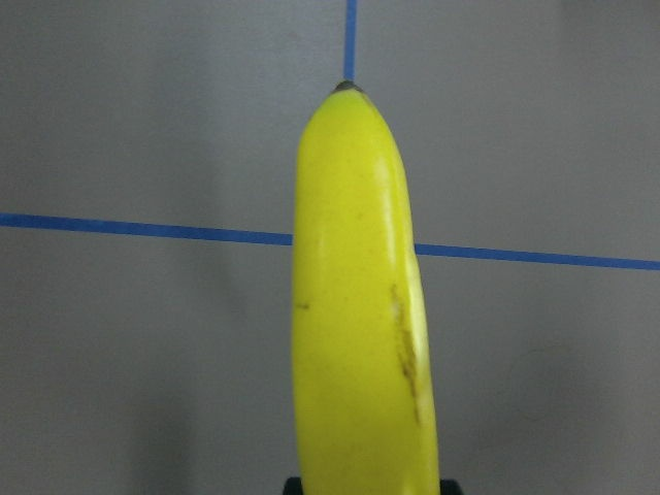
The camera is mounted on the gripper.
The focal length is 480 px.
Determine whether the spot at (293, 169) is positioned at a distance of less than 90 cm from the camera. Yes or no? Yes.
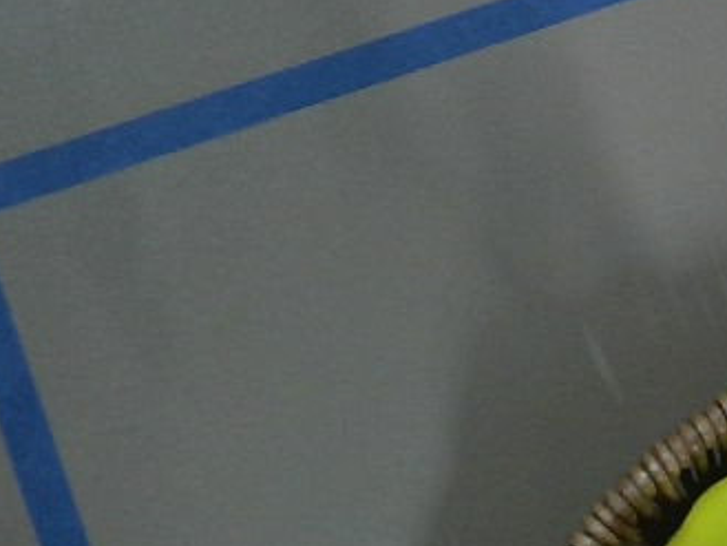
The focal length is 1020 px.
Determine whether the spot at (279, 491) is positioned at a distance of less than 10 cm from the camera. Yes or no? No.
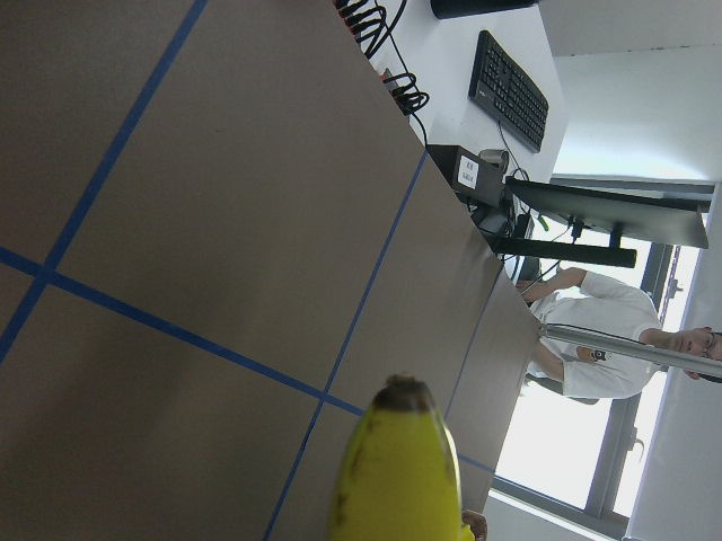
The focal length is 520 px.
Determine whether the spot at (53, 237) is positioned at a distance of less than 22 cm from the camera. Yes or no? No.
